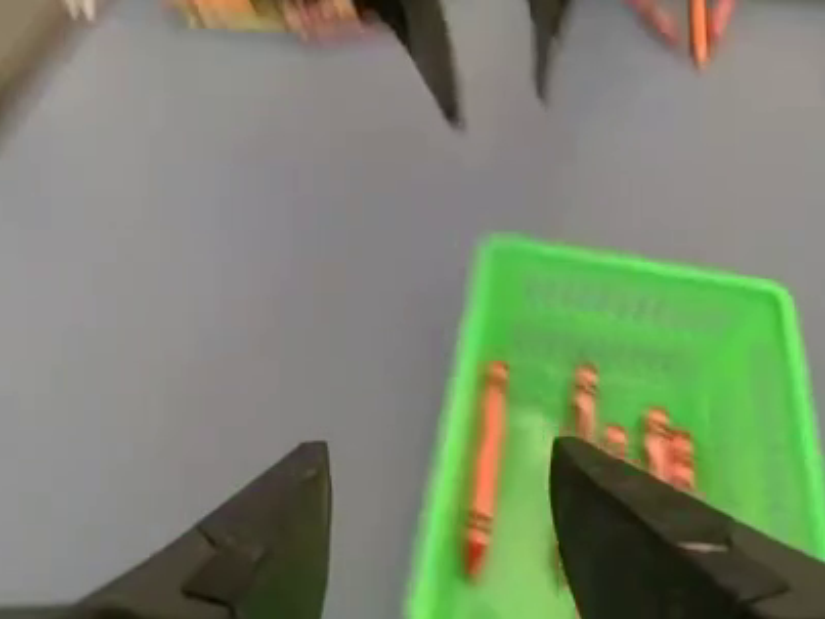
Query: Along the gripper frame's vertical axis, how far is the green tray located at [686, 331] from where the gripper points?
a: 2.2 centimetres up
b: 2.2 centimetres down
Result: b: 2.2 centimetres down
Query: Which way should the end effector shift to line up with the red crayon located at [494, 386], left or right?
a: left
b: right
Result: b: right
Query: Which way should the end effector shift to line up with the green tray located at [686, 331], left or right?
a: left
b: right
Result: b: right
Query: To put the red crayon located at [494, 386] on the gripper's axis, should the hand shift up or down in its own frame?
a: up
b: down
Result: b: down
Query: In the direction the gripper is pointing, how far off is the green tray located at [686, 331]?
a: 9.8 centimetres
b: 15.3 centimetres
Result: b: 15.3 centimetres
